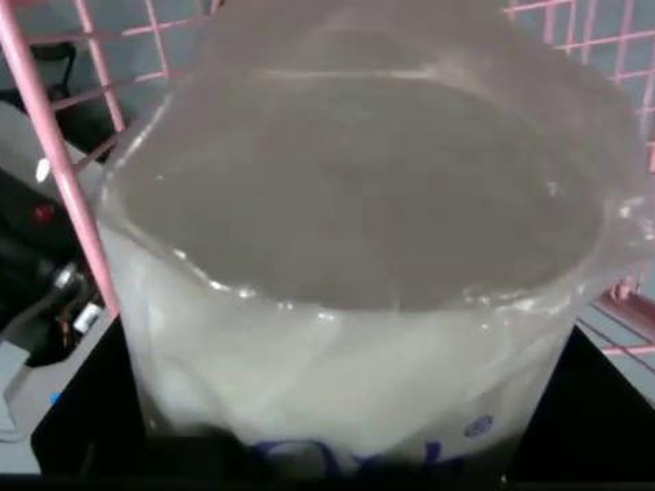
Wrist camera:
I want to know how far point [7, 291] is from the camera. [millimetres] 721 mm
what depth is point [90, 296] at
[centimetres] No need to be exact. 79 cm
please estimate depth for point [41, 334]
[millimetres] 843 mm
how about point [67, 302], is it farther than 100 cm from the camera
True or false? false
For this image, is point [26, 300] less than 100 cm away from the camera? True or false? true
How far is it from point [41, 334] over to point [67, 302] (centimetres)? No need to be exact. 12 cm
